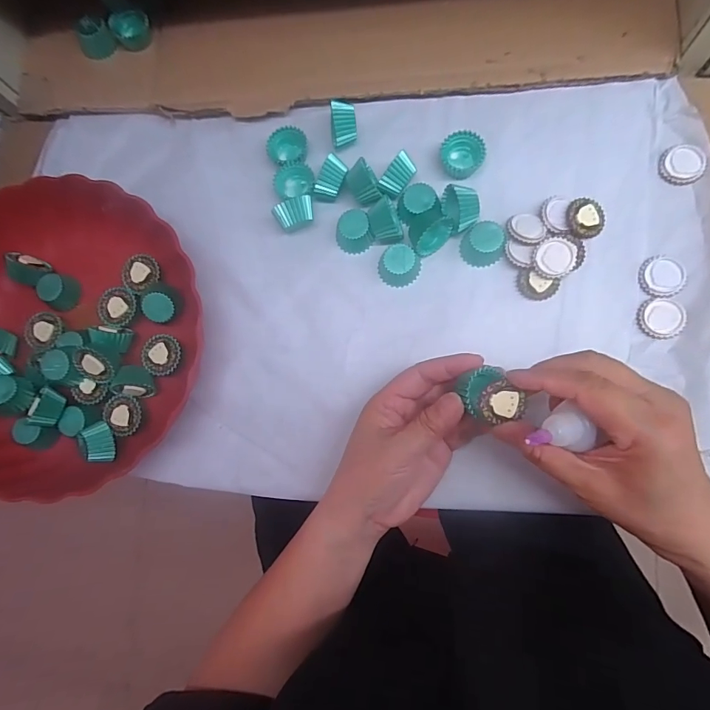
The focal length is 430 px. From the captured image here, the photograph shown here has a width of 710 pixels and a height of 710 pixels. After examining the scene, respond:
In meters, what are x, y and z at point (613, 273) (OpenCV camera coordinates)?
(0.182, -0.056, 0.314)

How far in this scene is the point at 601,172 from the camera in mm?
331

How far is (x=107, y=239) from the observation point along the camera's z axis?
0.366 m

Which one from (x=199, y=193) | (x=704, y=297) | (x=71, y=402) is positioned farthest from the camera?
(x=199, y=193)

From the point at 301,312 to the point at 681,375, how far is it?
10.65 inches

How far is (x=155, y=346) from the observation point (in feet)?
1.088

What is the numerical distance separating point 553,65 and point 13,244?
46.1 centimetres

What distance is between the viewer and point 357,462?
282 mm

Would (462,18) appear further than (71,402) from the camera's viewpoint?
Yes

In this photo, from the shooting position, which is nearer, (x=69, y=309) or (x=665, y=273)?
(x=665, y=273)

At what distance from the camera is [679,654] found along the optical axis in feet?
0.729

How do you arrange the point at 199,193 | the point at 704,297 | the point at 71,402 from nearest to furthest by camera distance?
the point at 704,297, the point at 71,402, the point at 199,193

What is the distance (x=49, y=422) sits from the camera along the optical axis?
12.78 inches

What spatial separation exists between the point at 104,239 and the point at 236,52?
19.9 centimetres

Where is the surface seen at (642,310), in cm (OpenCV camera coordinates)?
(19.8, -3.0, 30.7)

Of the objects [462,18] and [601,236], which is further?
[462,18]

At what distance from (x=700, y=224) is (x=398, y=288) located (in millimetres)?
211

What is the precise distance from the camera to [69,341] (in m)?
0.342

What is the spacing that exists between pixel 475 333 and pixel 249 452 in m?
0.197

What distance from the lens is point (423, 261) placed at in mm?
338

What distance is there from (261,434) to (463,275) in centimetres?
19.8

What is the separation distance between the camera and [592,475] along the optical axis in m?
0.226

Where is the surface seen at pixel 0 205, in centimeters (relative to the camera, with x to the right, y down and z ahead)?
(-29.1, -12.1, 34.5)
